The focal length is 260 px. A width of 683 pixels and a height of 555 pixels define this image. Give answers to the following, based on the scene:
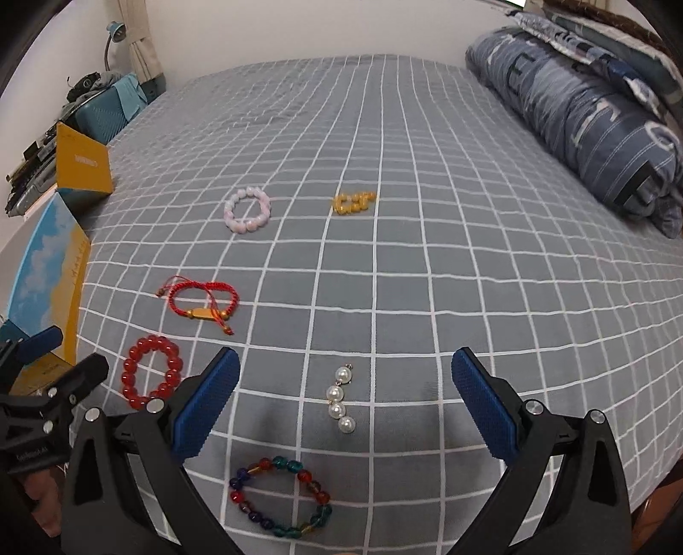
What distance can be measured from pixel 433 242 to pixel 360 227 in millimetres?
76

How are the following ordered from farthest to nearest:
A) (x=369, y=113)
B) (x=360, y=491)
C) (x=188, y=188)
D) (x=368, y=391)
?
1. (x=369, y=113)
2. (x=188, y=188)
3. (x=368, y=391)
4. (x=360, y=491)

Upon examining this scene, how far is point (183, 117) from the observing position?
2.017 feet

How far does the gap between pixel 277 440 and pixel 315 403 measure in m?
0.039

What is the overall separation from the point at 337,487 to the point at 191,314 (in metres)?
0.184

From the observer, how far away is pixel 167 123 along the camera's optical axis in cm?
60.8

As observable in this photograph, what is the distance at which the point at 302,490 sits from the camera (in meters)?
0.130

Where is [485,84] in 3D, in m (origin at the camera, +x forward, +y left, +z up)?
(0.672, -0.505, 0.715)

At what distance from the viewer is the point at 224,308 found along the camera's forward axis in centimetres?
21.1

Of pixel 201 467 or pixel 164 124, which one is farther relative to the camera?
pixel 164 124

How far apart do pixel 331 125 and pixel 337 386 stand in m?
0.489

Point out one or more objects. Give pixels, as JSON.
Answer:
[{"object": "red bead bracelet", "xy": [152, 378]}, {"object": "rolled blue patterned duvet", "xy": [588, 111]}, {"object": "teal suitcase", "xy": [104, 111]}, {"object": "red cord bracelet", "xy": [200, 301]}, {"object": "short pearl strand", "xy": [337, 410]}, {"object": "pink bead bracelet", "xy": [249, 209]}]

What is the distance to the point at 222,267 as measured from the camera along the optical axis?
238 mm

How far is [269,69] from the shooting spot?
2.475 ft

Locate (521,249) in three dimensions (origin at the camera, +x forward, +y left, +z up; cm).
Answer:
(24.9, -19.5, 3.3)

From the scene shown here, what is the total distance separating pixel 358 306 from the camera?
0.214 meters

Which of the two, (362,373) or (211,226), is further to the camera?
(211,226)

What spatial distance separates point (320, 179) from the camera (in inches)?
12.97
